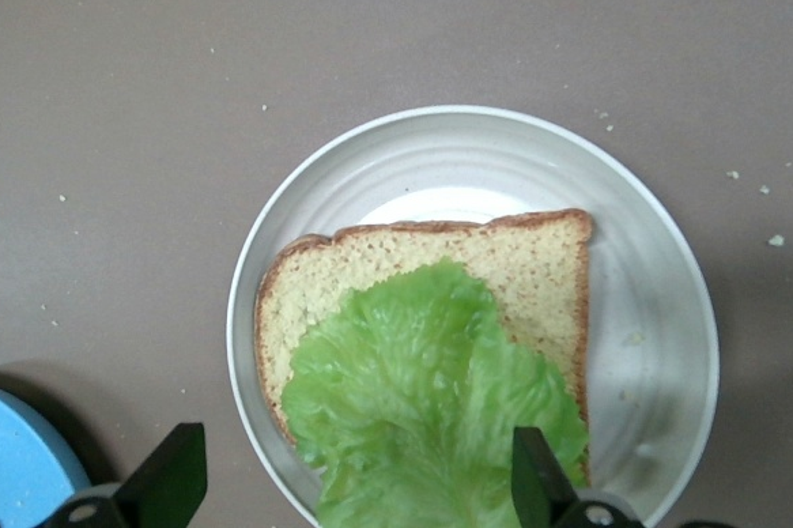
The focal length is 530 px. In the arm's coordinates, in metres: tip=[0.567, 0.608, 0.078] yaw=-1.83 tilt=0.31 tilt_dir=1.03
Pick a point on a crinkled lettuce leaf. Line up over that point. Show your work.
Crinkled lettuce leaf: at (423, 429)
Spot straight below the gripper: (374, 427)
Offset right in the image ≈ 0.016 m
Offset up in the image ≈ 0.000 m
Image right, in the arm's axes = (cos(yaw), sin(yaw)) = (cos(-1.83), sin(-1.83)) = (-0.256, -0.967)
Image up, in the arm's axes = (-sin(yaw), cos(yaw)) = (0.967, -0.256)
Move = offset right · image right + offset up · image up = 0.016 · (-0.256, -0.967) + 0.000 · (0.967, -0.256) = (-0.004, -0.015) m
New position = tip + move = (0.567, 0.608) + (-0.004, -0.015) = (0.563, 0.593) m
Distance to move = √((-0.004)² + (-0.015)²) = 0.016 m
Lined up to begin with (within 0.02 m)? 0.016 < 0.02, so yes
